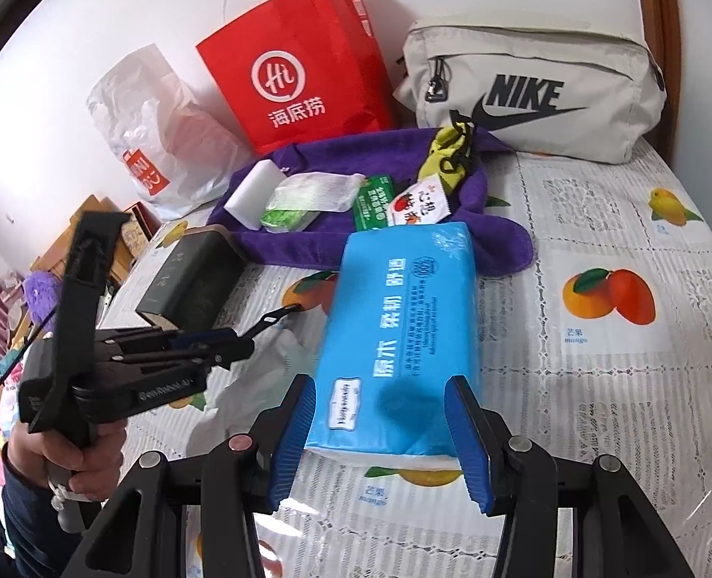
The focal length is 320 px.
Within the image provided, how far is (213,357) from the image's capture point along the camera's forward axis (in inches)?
7.66

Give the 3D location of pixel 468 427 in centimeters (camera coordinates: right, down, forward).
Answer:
(3.3, 4.2, 8.4)

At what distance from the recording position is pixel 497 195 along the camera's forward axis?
0.953 ft

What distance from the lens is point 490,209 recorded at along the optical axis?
0.282 metres

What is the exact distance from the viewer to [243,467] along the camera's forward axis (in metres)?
0.068

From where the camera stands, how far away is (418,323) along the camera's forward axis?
6.44 inches

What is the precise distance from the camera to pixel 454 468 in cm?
14.9

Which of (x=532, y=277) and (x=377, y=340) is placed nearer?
(x=377, y=340)

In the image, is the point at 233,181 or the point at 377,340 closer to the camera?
the point at 377,340

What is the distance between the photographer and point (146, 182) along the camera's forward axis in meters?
0.456

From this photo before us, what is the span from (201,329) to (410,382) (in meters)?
0.243

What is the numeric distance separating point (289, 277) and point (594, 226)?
0.992ft

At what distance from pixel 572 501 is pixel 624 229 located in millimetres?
275

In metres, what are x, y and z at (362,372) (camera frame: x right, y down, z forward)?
(0.003, 0.043, 0.157)

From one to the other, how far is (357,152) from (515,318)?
0.323m

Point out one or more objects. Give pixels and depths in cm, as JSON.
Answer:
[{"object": "grey Nike bag", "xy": [538, 97], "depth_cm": 26.5}, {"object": "white plastic bag", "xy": [153, 133], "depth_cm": 38.1}, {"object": "red paper bag", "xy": [297, 76], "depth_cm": 36.1}, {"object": "blue tissue pack", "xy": [399, 333], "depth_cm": 16.4}]

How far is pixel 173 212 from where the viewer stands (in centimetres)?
53.9

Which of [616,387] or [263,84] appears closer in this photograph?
[616,387]
